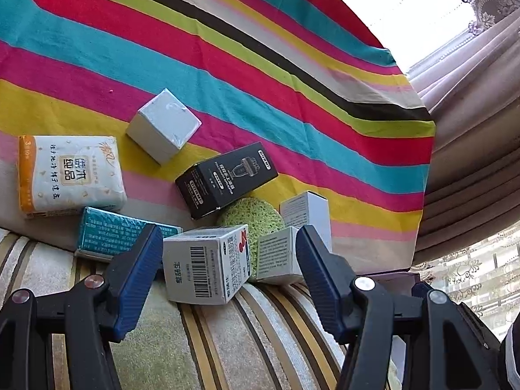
Of the barcoded medicine box seen at (206, 263) and the small white cube seen at (163, 125), which lies nearer to the camera?
Answer:
the barcoded medicine box
Width across the black box seen at (216, 182), please.
Answer:
around 3.8 centimetres
Set the gripper width for the small white cube seen at (163, 125): how wide is it?
Answer:
around 4.4 centimetres
Estimate the camera's range to the black box seen at (216, 182).
Answer:
around 20.5 centimetres
how far is the green sponge seen at (262, 219) from the small white cube seen at (163, 125) in real life
Answer:
around 12.6 centimetres
